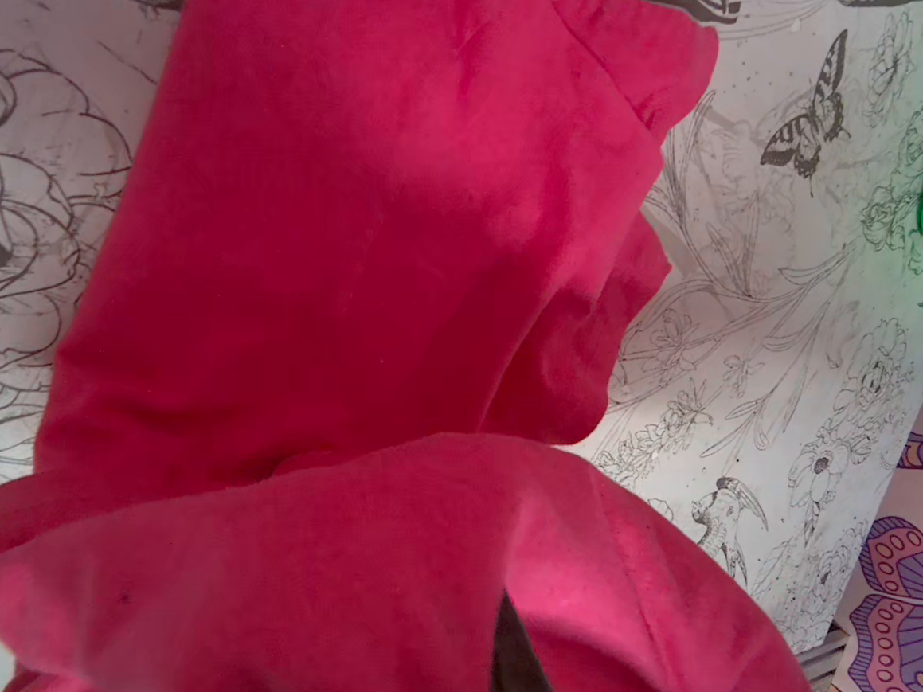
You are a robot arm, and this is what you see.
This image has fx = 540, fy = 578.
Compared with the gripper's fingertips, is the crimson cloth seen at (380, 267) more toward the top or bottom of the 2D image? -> The crimson cloth seen at (380, 267) is nearer the top of the 2D image than the gripper's fingertips.
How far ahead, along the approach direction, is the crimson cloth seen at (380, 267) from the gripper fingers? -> The crimson cloth seen at (380, 267) is 0.108 meters ahead.
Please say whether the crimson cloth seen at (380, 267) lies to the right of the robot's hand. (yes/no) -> No
